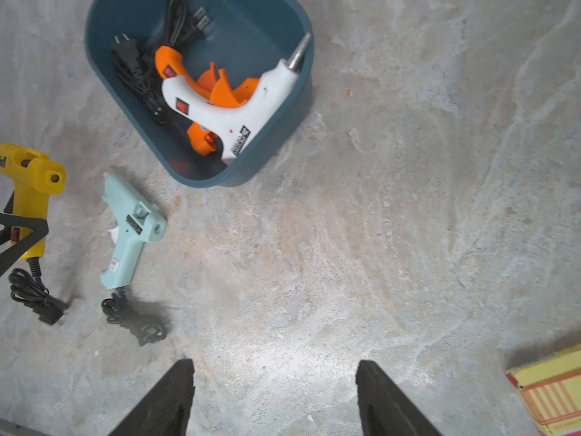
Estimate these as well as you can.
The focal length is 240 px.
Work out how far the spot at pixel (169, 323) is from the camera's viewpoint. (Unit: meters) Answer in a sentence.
In camera coordinates, the spot at pixel (169, 323) has a depth of 0.296 meters.
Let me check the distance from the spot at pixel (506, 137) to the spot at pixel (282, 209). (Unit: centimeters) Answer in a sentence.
Measured point to point, the spot at pixel (506, 137) and the spot at pixel (282, 209) are 19.8 centimeters apart.
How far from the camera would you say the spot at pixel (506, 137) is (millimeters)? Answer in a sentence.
In camera coordinates, the spot at pixel (506, 137) has a depth of 215 millimeters.
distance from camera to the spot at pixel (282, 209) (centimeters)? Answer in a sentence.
The z-distance from the camera to the spot at pixel (282, 209) is 26.3 centimeters.
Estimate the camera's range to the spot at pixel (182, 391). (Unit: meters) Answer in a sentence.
From where the picture was taken, the spot at pixel (182, 391) is about 0.074 meters away.
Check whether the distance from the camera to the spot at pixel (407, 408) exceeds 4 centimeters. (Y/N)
Y.
